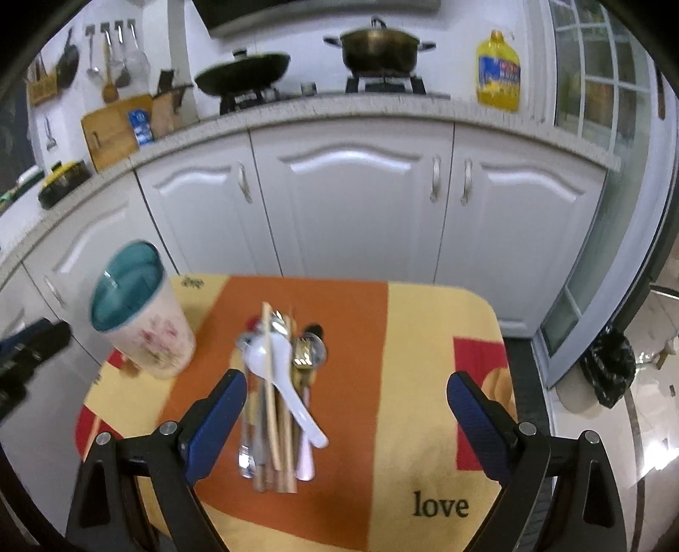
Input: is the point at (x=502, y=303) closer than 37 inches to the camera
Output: Yes
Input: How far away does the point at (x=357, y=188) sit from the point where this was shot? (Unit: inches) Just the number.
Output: 21.6
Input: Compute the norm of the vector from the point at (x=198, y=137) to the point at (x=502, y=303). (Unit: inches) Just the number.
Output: 38.1
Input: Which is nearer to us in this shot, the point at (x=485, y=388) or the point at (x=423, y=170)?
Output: point at (x=485, y=388)
